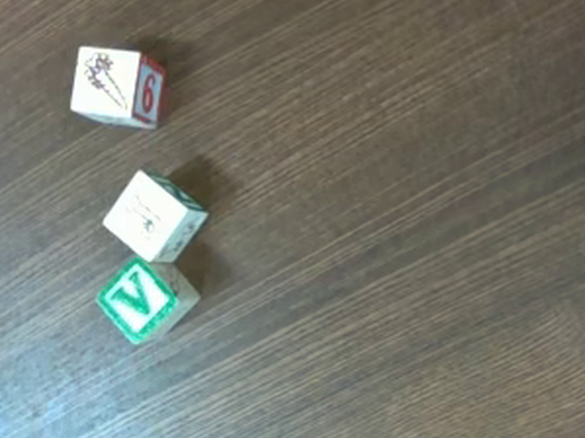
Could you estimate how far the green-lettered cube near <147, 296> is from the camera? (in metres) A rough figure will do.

0.28 m

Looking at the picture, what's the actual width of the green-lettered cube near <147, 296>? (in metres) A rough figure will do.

0.04 m

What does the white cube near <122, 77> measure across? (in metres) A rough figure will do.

0.04 m

